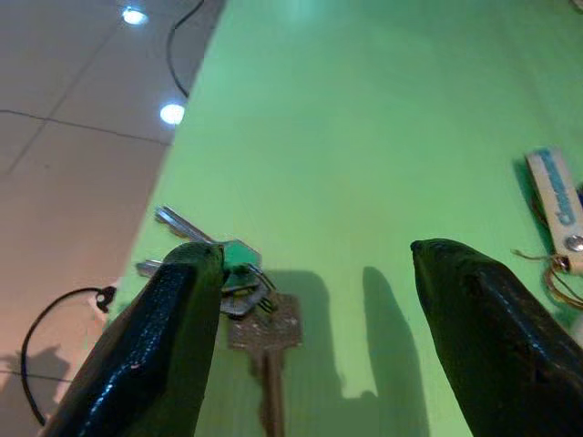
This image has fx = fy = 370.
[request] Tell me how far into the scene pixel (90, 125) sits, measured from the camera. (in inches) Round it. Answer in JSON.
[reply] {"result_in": 33}
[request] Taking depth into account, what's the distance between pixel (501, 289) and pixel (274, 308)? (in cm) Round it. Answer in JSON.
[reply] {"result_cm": 8}
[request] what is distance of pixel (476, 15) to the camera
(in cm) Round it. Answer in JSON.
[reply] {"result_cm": 32}
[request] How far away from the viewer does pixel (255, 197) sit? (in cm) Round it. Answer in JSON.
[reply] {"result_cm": 16}
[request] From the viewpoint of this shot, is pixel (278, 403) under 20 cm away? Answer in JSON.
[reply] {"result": true}
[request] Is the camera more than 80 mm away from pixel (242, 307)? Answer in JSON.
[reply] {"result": true}
